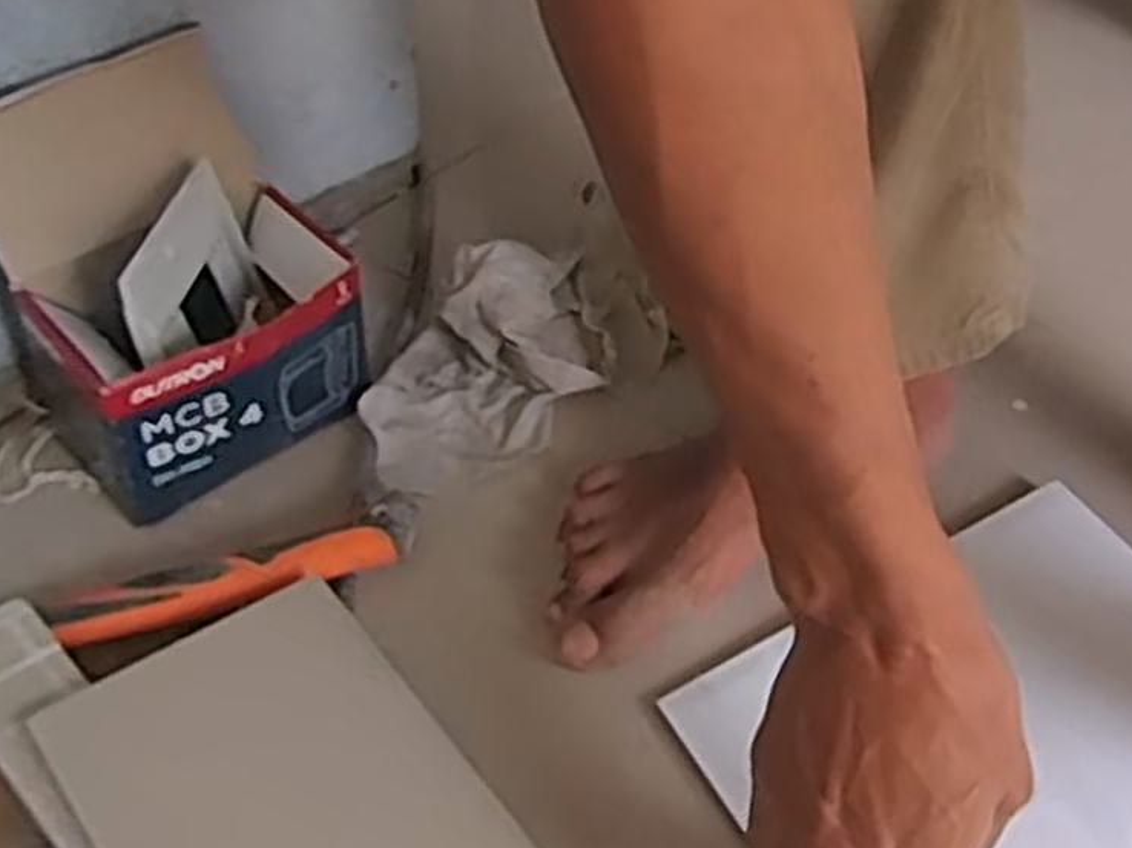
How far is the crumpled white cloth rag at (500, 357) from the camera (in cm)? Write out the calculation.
Endpoints: (358, 419), (592, 307)
Real size ~ 14.1 cm
Size in the image = sqrt((592 - 358)**2 + (419 - 307)**2) = 259 px
Focal length ~ 1220 px
Depth = focal length * real size / size in the image = 1220 * 14.1 / 259 = 66.4 cm
